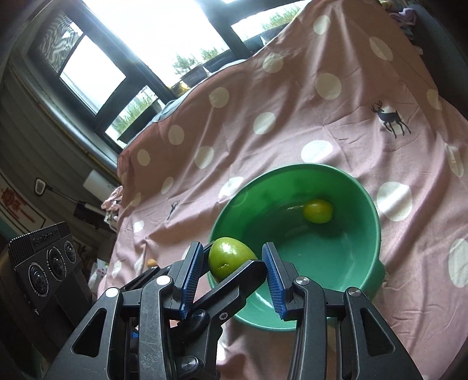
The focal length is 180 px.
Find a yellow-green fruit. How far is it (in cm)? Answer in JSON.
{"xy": [228, 253], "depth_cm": 11.2}
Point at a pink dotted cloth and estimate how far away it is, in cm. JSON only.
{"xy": [298, 102], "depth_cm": 38.2}
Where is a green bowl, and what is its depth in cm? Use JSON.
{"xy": [337, 252], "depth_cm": 19.9}
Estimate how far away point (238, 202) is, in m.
0.261
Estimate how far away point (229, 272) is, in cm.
10.8
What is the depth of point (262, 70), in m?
0.411
